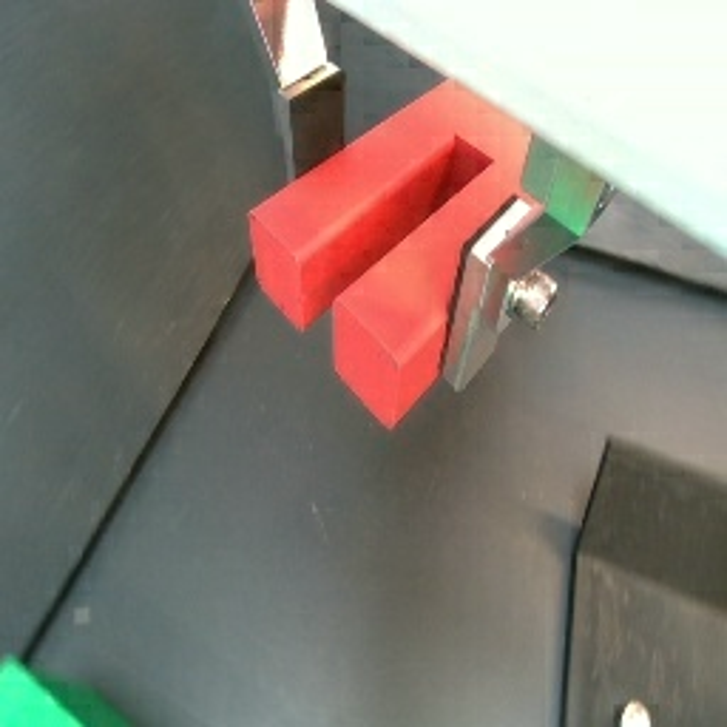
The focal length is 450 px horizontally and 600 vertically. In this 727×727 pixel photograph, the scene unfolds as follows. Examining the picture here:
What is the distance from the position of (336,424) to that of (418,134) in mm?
115

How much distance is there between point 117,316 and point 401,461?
0.497 ft

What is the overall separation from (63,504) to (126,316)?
0.235ft

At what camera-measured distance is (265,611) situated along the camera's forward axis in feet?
0.633

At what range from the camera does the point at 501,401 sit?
23.8cm

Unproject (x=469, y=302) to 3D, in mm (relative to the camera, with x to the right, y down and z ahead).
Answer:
(31, -13, 118)

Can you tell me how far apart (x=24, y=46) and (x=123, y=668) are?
0.215 meters

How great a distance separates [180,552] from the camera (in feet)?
0.675

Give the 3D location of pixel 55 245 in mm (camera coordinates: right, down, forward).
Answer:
(-139, -42, 204)

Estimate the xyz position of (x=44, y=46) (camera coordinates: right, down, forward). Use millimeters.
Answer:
(-148, -114, 210)

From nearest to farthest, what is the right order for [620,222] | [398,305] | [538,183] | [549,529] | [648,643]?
[538,183] → [398,305] → [648,643] → [549,529] → [620,222]

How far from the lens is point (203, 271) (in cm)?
25.5

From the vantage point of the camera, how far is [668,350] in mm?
250

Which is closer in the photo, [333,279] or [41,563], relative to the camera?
[333,279]

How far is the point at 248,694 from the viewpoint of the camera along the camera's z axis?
7.05 inches

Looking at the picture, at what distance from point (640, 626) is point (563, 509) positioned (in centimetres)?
4.5

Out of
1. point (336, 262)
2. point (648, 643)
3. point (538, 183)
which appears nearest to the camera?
point (538, 183)

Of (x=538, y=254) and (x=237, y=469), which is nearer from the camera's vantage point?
(x=538, y=254)

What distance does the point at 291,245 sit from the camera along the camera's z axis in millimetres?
139

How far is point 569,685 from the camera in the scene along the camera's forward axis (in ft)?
0.562

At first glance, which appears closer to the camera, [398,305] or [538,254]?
[538,254]

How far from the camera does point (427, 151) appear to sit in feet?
0.548

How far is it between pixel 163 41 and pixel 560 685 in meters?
0.315
